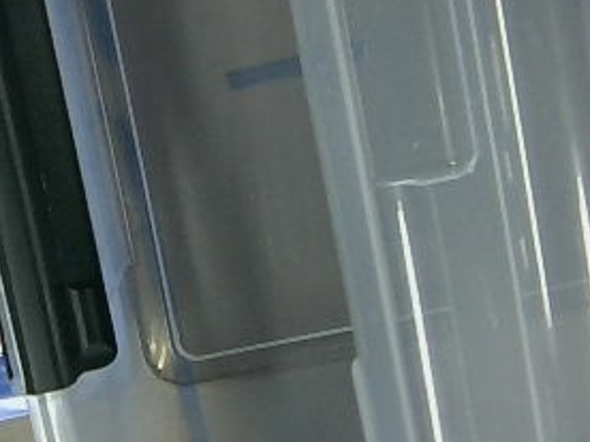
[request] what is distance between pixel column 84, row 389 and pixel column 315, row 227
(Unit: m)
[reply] Looks like 0.185 m.
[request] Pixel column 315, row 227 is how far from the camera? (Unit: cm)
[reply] Looks like 51.2 cm.
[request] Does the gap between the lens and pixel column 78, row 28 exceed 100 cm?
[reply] No.
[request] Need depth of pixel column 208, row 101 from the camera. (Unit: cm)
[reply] Estimated at 48.8 cm.
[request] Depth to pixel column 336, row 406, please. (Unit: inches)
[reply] Around 21.2 in.
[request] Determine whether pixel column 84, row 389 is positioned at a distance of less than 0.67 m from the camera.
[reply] Yes.
